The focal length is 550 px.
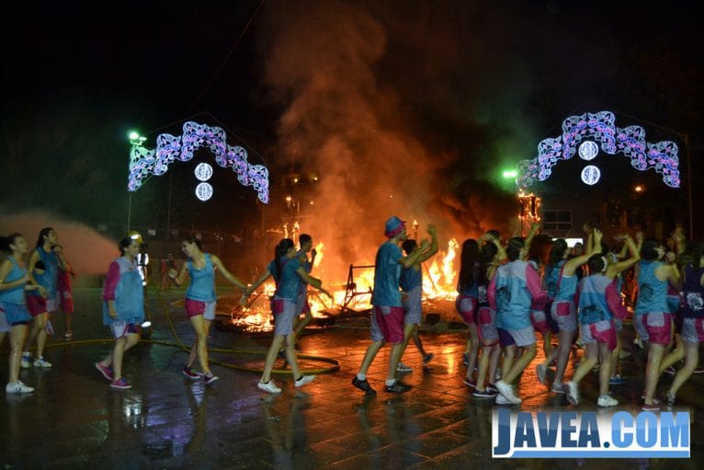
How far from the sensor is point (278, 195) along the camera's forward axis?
39.8 metres

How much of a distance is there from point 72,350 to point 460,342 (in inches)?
266

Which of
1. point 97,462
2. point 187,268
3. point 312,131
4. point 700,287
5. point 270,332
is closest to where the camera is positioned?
point 97,462

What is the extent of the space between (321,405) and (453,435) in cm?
155

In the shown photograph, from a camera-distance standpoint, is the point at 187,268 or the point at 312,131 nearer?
the point at 187,268

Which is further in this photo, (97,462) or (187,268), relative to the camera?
(187,268)

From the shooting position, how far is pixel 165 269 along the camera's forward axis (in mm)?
24031

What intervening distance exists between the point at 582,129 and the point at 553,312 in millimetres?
12103

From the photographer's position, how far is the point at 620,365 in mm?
8031

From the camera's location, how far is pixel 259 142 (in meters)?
45.9

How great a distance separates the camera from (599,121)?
16.2 metres

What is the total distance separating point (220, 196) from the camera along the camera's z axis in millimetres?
38406

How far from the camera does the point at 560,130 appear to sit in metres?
21.1

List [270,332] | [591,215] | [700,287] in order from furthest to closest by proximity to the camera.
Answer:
[591,215], [270,332], [700,287]

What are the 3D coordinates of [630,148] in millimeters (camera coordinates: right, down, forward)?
(8143, -2522, 15922)

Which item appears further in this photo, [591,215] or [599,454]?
[591,215]

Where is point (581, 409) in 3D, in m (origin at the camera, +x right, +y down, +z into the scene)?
(2.34, 1.78, 5.56)

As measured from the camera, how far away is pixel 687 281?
5.64 meters

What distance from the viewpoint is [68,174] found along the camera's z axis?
23359 millimetres

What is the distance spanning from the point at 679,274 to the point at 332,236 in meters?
19.8

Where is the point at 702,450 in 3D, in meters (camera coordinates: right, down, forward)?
(2.76, 1.69, 4.29)

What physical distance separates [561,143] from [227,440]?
51.5ft

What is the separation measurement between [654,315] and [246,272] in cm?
2721
